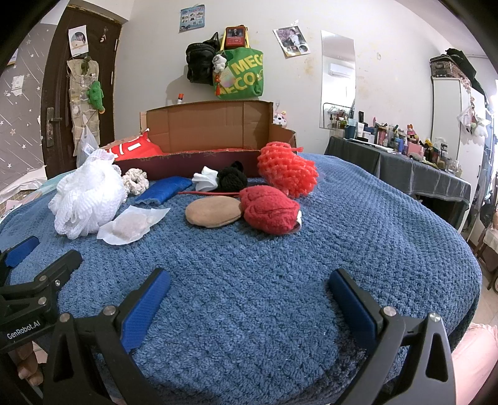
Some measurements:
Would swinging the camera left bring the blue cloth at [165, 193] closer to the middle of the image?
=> Yes
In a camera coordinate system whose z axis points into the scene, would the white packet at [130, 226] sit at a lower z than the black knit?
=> Yes
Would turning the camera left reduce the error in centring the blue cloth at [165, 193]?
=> Yes
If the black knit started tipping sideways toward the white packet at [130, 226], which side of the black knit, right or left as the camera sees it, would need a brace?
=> Left
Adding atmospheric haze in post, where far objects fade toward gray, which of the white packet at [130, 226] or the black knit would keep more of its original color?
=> The white packet
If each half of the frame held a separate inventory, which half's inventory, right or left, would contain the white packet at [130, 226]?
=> Left
